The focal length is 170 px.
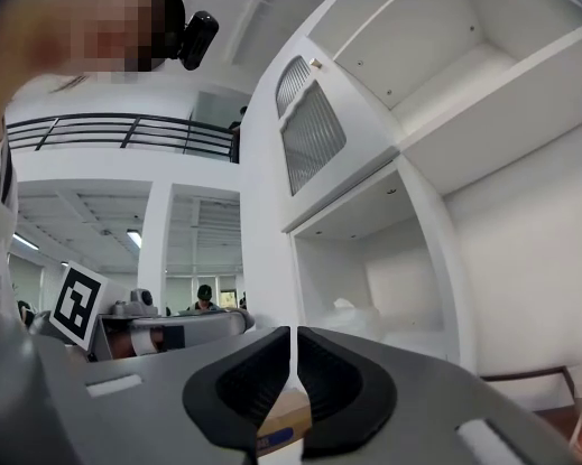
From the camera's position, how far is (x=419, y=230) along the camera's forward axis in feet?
1.148

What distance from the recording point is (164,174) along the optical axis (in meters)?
1.575

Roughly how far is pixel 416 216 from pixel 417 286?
170mm

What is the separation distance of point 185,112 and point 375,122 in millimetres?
3660

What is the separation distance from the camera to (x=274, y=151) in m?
0.491

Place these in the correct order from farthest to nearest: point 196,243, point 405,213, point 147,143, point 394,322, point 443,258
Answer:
point 196,243
point 147,143
point 394,322
point 405,213
point 443,258

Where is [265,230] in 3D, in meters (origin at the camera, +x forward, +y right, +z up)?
(1.223, -0.188, 0.017)

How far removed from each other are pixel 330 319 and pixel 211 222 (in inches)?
114.90

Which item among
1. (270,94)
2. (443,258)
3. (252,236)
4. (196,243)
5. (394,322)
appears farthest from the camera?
(196,243)

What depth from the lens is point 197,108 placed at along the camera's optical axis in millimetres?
2818

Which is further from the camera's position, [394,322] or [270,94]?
[270,94]

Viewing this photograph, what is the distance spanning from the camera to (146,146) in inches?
72.39

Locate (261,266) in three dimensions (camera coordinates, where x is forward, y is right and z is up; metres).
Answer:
(1.251, -0.220, -0.254)

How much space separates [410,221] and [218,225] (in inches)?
120.18

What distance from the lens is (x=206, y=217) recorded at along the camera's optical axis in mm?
2636

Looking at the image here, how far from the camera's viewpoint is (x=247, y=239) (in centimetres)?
162.0

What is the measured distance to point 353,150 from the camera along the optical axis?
23.3cm

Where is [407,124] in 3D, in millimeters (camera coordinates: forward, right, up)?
(374, 325, 305)

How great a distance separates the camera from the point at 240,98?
2.983 m

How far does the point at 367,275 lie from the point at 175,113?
3689 millimetres

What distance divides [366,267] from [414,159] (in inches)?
14.02

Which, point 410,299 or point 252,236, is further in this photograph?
point 252,236

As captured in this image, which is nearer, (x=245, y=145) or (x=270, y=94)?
(x=270, y=94)
